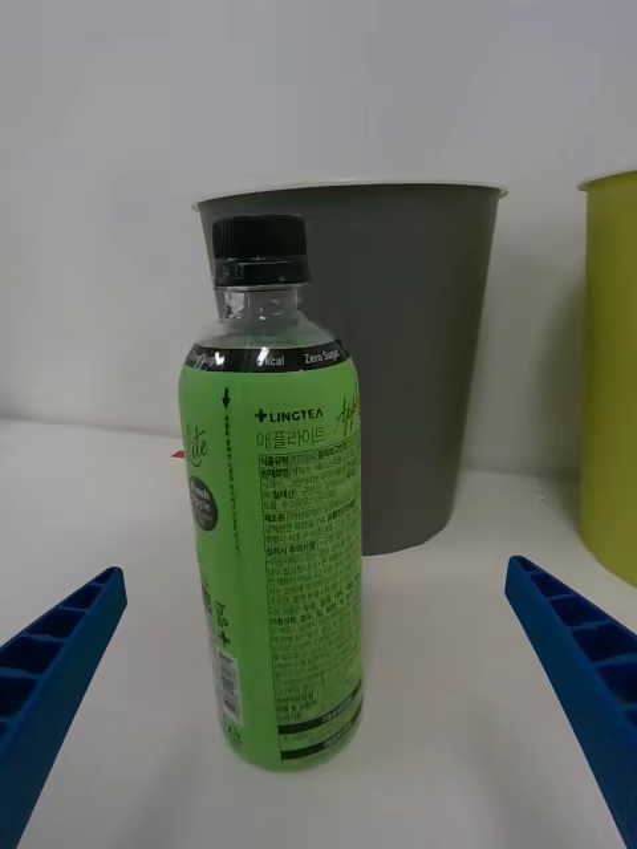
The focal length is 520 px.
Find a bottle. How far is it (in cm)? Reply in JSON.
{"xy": [272, 531], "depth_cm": 16.9}
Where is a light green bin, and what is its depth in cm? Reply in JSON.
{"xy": [612, 373], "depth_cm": 29.0}
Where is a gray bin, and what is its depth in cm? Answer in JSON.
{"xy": [413, 360], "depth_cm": 30.7}
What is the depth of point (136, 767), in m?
0.210
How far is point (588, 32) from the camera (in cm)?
35.5
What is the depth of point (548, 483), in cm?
45.2
